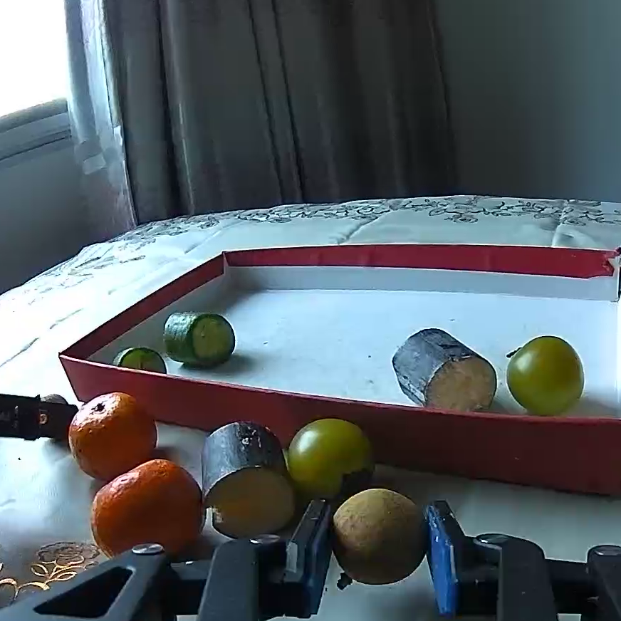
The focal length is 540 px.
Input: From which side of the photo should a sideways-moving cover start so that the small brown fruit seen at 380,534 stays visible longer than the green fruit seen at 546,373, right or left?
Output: right
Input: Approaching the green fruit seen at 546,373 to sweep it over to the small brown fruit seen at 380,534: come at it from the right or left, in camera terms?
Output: right
